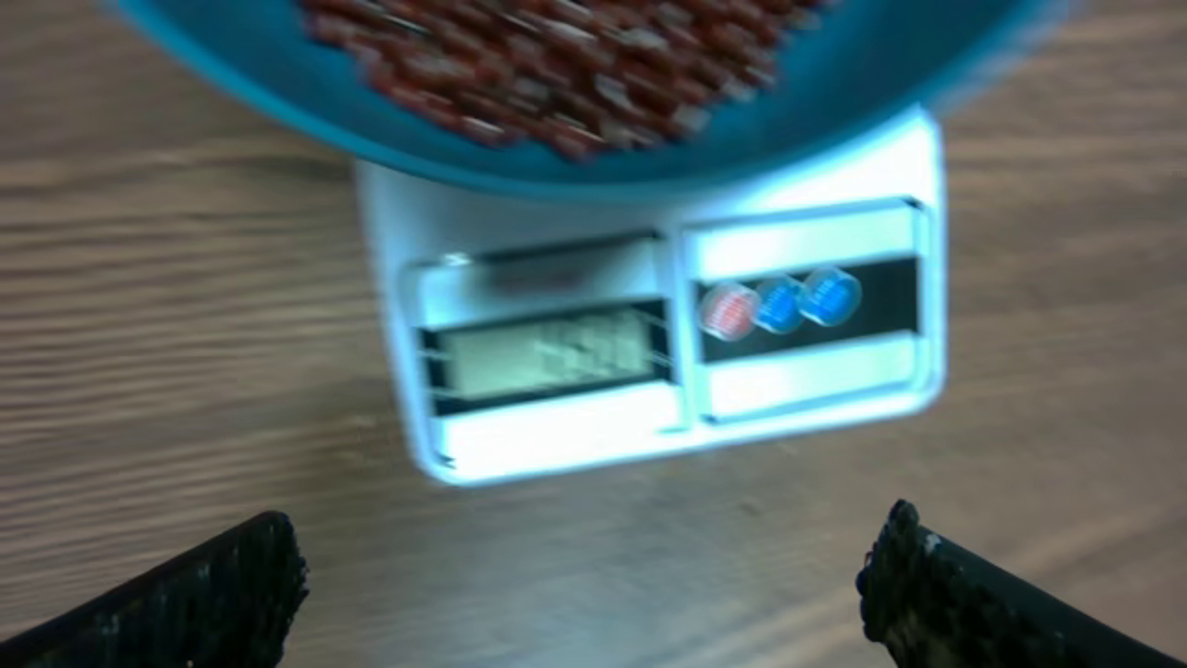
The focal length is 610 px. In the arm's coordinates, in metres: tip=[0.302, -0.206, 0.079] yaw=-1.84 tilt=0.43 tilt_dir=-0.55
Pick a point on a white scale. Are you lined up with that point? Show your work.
White scale: at (718, 318)
Spot straight below the gripper: (560, 446)
Gap right in the picture ≈ 0.043 m
Gap up in the picture ≈ 0.036 m
Picture right, in the arm's axes = (cos(yaw), sin(yaw)) = (cos(-1.84), sin(-1.84)) = (-0.266, -0.964)
Picture up, in the arm's axes = (-sin(yaw), cos(yaw)) = (0.964, -0.266)
Move = gap right × picture right + gap up × picture up = 0.043 × (-0.266, -0.964) + 0.036 × (0.964, -0.266) = (0.023, -0.051) m
Goal = tip + move = (0.302, -0.206) + (0.023, -0.051) = (0.325, -0.257) m
Length of the move = √(0.023² + (-0.051)²) = 0.056 m
Lined up (within 0.02 m)? 0.056 ≥ 0.02, so no
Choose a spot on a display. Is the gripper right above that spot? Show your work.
Display: at (587, 349)
Spot straight below the gripper: (560, 446)
Gap right in the picture ≈ 0.007 m
Gap up in the picture ≈ 0.027 m
Picture right, in the arm's axes = (cos(yaw), sin(yaw)) = (cos(-1.84), sin(-1.84)) = (-0.266, -0.964)
Picture up, in the arm's axes = (-sin(yaw), cos(yaw)) = (0.964, -0.266)
Move = gap right × picture right + gap up × picture up = 0.007 × (-0.266, -0.964) + 0.027 × (0.964, -0.266) = (0.024, -0.014) m
Goal = tip + move = (0.302, -0.206) + (0.024, -0.014) = (0.326, -0.220) m
Length of the move = √(0.024² + (-0.014)²) = 0.028 m
Lined up (within 0.02 m)? 0.028 ≥ 0.02, so no
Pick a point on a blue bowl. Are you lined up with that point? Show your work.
Blue bowl: at (893, 52)
Spot straight below the gripper: (560, 446)
Gap right in the picture ≈ 0.060 m
Gap up in the picture ≈ 0.088 m
Picture right, in the arm's axes = (cos(yaw), sin(yaw)) = (cos(-1.84), sin(-1.84)) = (-0.266, -0.964)
Picture up, in the arm's axes = (-sin(yaw), cos(yaw)) = (0.964, -0.266)
Move = gap right × picture right + gap up × picture up = 0.060 × (-0.266, -0.964) + 0.088 × (0.964, -0.266) = (0.069, -0.081) m
Goal = tip + move = (0.302, -0.206) + (0.069, -0.081) = (0.371, -0.287) m
Length of the move = √(0.069² + (-0.081)²) = 0.106 m
Lined up (within 0.02 m)? 0.106 ≥ 0.02, so no
